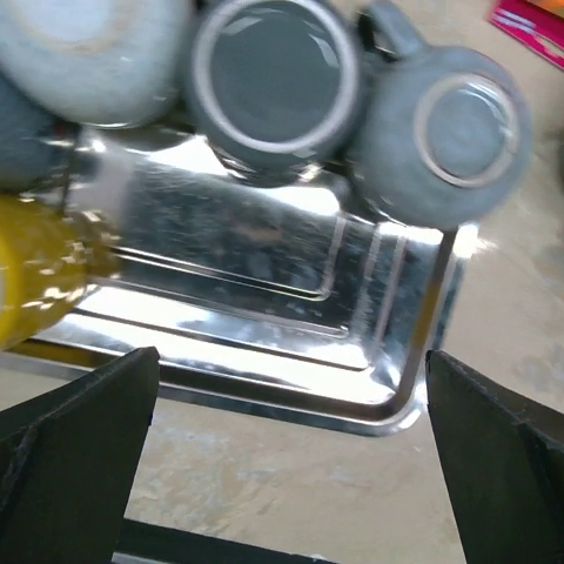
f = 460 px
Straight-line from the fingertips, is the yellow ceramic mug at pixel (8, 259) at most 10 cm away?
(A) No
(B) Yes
(A)
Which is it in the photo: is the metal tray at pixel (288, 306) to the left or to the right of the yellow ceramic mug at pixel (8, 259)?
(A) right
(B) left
(A)
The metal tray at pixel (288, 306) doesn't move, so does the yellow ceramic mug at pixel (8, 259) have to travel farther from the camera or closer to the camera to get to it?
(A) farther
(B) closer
(A)
